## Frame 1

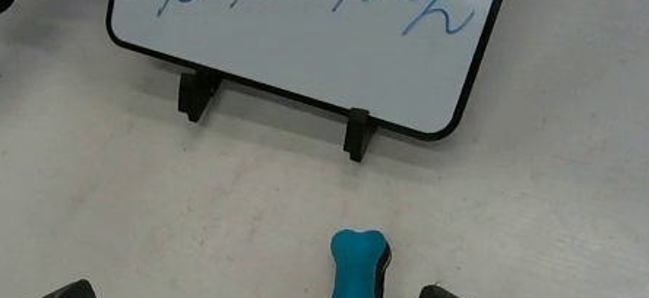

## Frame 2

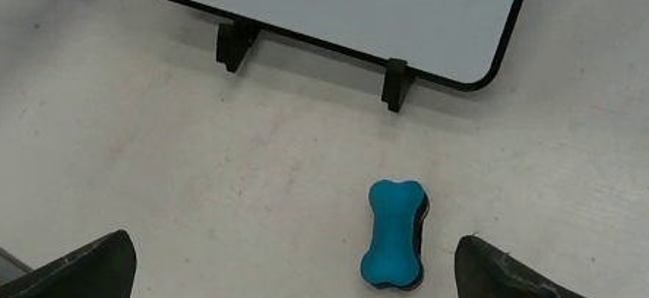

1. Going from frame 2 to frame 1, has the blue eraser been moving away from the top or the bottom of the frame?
the top
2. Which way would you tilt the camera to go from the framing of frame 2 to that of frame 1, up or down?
up
